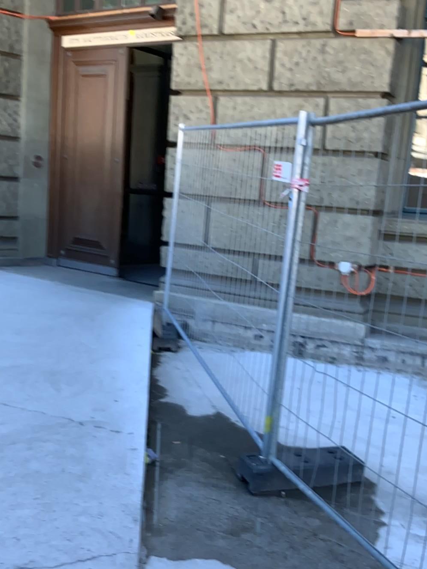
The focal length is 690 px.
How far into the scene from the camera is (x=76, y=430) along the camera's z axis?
13.1ft

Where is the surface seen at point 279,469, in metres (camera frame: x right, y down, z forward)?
(0.36, 1.03, 3.79)

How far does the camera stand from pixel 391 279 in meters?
2.75

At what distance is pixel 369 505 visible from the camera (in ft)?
11.5

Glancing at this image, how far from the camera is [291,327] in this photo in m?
3.57

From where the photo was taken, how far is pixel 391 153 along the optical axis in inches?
110

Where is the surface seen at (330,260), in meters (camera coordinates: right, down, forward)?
(0.54, -0.11, 3.18)

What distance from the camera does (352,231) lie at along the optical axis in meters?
3.01

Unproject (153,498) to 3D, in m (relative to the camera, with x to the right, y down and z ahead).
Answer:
(-0.30, 1.07, 3.44)

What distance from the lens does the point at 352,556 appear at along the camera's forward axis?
3.02 metres

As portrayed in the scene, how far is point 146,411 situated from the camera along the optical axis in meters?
4.54

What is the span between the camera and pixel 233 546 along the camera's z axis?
3.03 meters
